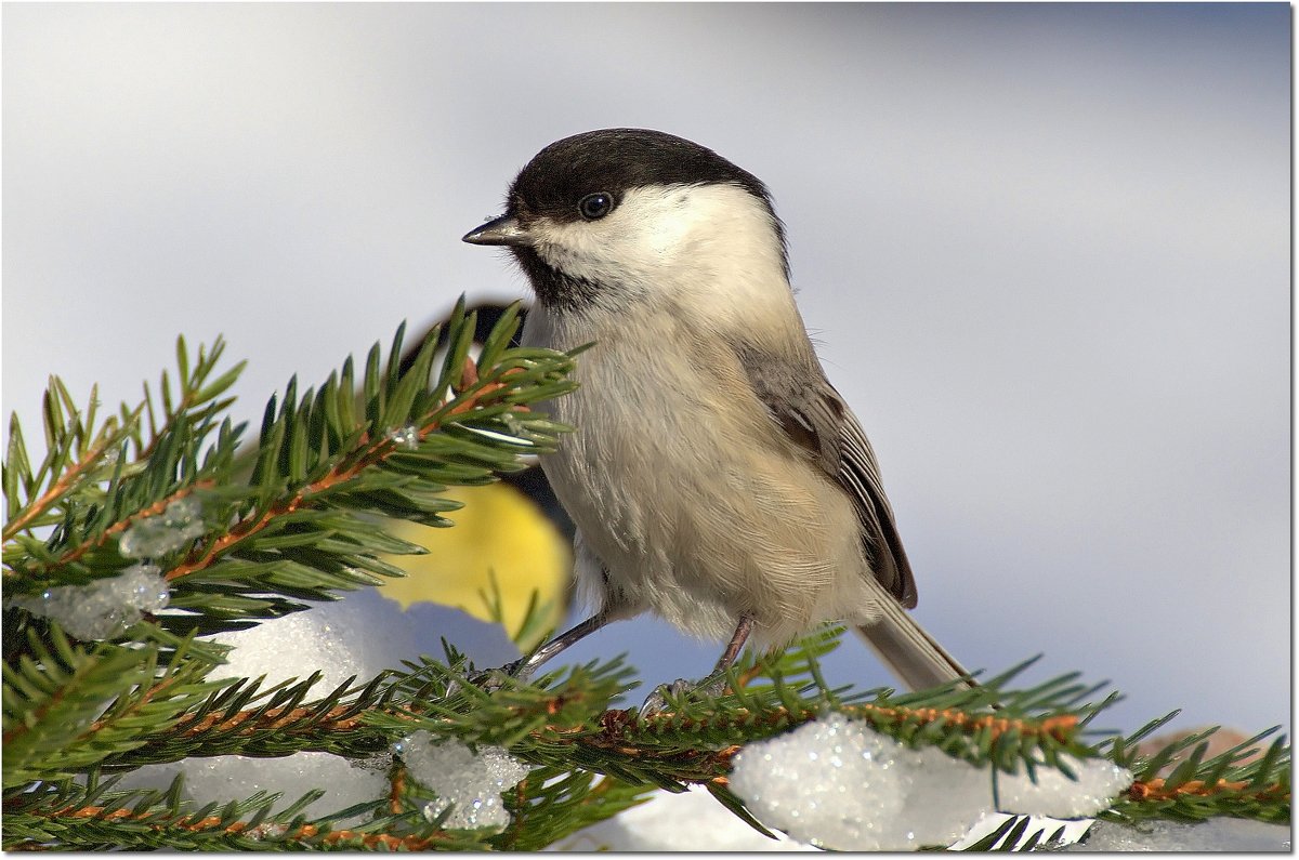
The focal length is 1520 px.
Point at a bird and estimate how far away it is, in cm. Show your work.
Location: (697, 409)
Opposite edges: (573, 136), (908, 686)
Apparent size = √((908 - 573)² + (686 - 136)²) = 644 px
True size ≈ 8.0 cm
Depth = focal length × true size / apparent size = 1520 × 8.0 / 644 = 18.9 cm
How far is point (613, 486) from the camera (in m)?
0.175
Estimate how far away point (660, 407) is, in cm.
17.5
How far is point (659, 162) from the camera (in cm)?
19.7
